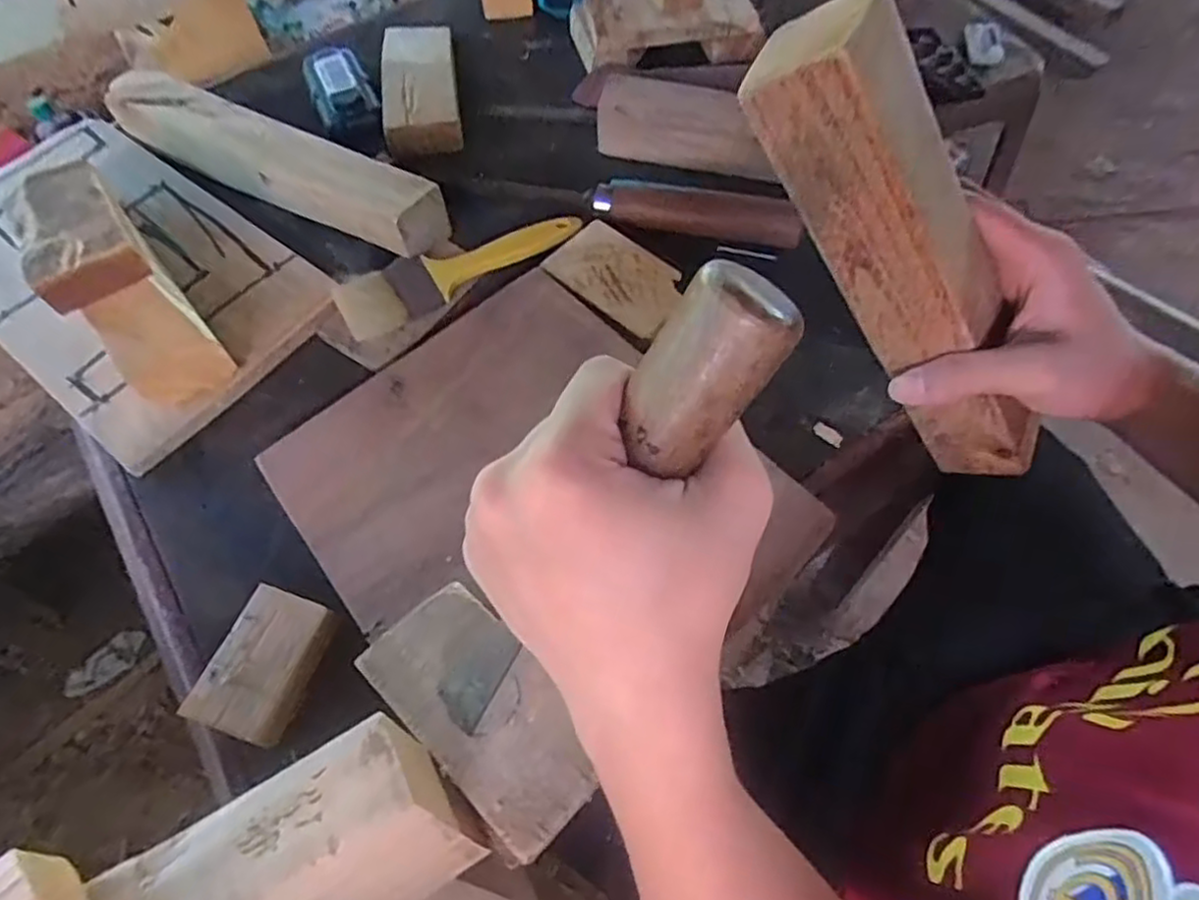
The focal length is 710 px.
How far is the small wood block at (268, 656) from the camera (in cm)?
35.5
